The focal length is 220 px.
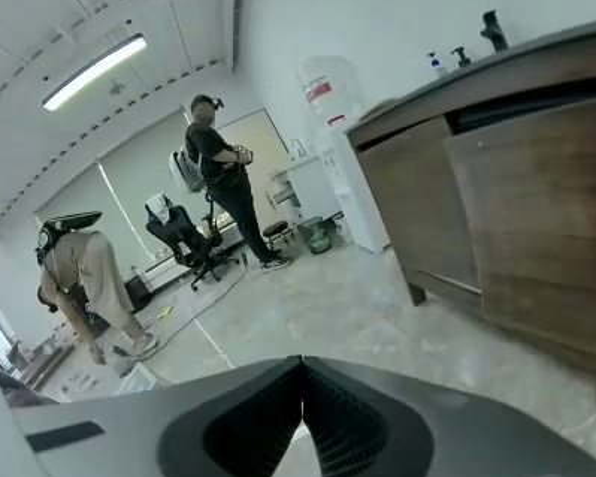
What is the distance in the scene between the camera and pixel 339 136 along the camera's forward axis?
1300 millimetres

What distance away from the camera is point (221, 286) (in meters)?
2.395

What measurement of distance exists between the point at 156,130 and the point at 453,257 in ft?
14.593

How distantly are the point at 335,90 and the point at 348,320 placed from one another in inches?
52.43

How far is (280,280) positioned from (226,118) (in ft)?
9.873

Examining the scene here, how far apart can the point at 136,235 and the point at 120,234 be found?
12.79 inches

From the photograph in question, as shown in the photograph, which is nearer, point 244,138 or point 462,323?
point 462,323

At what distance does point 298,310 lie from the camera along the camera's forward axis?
4.250 ft

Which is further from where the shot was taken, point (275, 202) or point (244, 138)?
point (244, 138)

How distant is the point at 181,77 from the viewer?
3.177 metres

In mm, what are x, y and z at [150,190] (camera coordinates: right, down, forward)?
(-2549, -848, 3486)

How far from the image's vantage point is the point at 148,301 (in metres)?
3.493

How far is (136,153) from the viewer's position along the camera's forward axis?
10.922 ft

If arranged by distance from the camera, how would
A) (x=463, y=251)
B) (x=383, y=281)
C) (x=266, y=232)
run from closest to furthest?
(x=463, y=251), (x=383, y=281), (x=266, y=232)

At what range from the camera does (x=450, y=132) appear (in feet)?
1.312

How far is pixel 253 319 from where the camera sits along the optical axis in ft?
4.694

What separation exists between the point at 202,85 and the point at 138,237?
9.343 ft

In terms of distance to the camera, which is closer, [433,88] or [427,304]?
[433,88]

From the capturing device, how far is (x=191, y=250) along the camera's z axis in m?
2.503

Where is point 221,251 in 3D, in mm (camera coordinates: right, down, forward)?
(-1311, 224, 3766)

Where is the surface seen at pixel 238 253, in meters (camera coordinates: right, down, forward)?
(-0.935, 0.229, 3.457)

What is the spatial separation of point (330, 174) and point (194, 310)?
179.4cm

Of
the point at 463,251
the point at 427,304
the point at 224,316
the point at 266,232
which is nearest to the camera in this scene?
the point at 463,251
